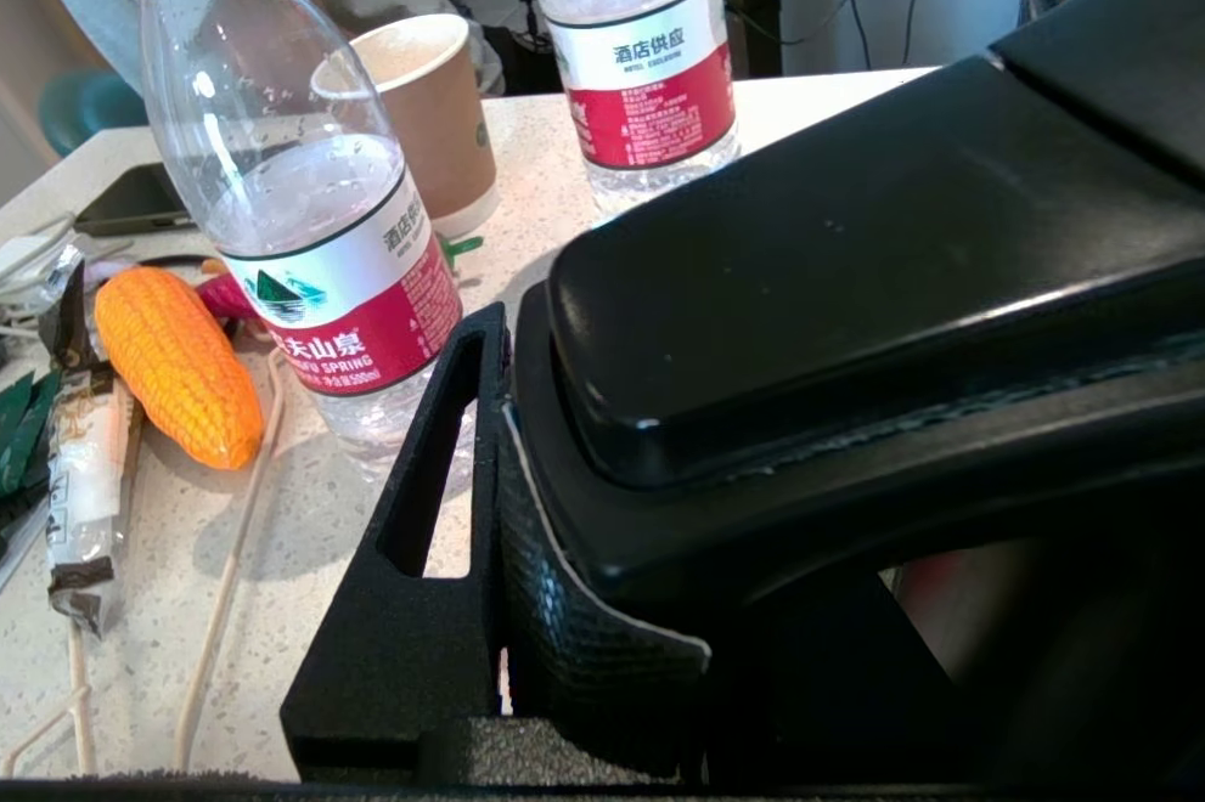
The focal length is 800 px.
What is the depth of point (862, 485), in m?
0.061
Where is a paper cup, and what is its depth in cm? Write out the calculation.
Location: (414, 52)
Edge pixels: (403, 20), (490, 214)
Apparent span = sqrt((490 - 403)^2 + (214 - 20)^2) = 213 px
Real span: about 10.9 cm
Distance from the camera = focal length * real span / apparent span = 800 * 10.9 / 213 = 40.9 cm
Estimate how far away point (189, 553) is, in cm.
31.0
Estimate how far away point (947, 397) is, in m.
0.061
